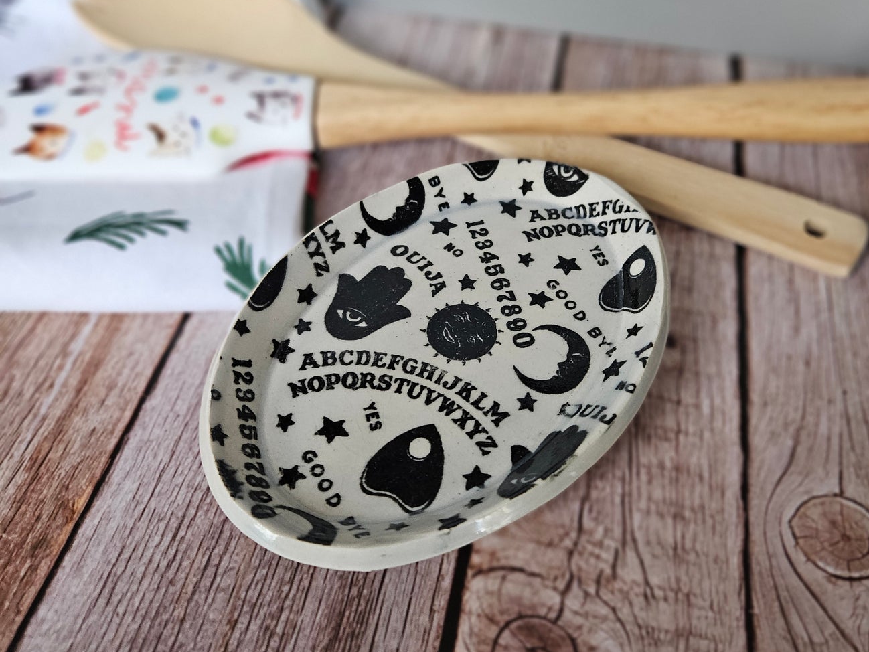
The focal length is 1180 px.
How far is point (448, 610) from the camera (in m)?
0.302
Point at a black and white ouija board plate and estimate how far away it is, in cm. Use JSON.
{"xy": [435, 365], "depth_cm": 32.1}
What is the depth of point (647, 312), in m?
0.318
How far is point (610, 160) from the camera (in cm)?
36.4
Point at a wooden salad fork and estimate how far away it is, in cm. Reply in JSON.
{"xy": [297, 39], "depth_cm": 42.3}
